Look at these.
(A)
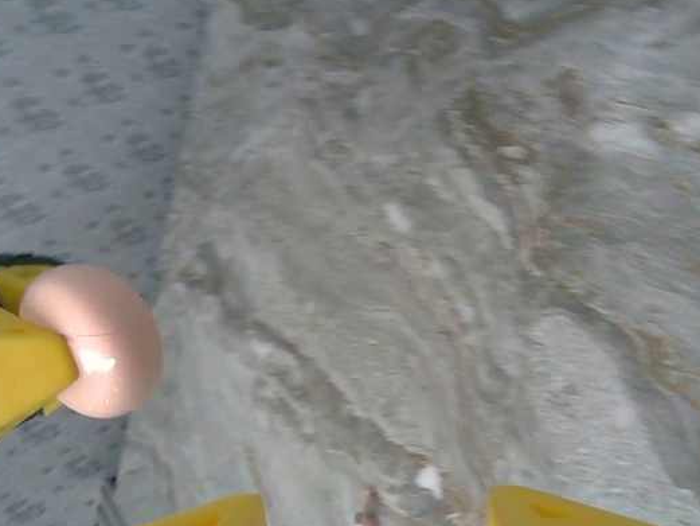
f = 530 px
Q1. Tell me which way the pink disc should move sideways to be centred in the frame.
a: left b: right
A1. b

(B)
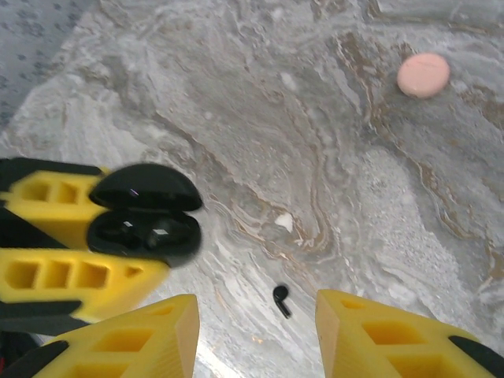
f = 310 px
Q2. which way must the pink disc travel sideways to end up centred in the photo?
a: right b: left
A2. b

